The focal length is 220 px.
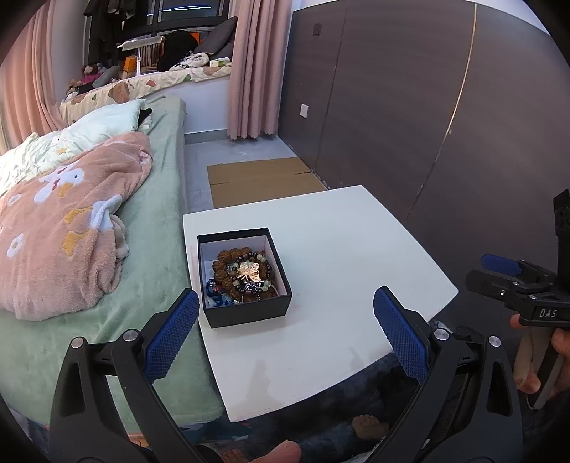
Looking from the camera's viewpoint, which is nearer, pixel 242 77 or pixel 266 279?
pixel 266 279

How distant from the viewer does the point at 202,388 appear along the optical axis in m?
0.20

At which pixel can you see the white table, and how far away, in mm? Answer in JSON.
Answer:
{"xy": [338, 249], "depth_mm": 388}

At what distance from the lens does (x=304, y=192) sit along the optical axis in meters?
1.29

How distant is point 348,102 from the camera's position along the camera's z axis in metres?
0.98

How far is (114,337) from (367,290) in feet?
1.31

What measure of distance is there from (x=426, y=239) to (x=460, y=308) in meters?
0.32

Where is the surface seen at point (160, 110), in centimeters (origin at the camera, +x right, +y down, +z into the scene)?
(-69.7, -66.3, 95.1)

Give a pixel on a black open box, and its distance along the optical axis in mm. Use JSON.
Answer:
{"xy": [245, 313], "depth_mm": 248}

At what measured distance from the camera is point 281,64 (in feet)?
4.45

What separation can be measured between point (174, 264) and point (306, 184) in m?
1.13

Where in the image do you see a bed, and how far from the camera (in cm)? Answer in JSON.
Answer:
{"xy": [160, 214], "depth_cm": 40.2}

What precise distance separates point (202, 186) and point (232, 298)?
1102 mm

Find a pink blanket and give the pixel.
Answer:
(64, 220)

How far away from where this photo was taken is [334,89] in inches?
41.22

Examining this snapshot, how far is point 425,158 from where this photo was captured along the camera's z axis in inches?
26.45

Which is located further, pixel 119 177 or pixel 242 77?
pixel 242 77

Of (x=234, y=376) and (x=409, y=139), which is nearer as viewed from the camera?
(x=234, y=376)

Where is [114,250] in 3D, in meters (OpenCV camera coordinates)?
(-0.286, 0.036, 0.285)

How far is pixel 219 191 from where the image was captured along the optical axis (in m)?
1.22

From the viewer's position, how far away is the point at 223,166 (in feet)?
4.67

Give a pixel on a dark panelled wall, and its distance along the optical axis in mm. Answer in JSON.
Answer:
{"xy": [445, 106], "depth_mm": 518}
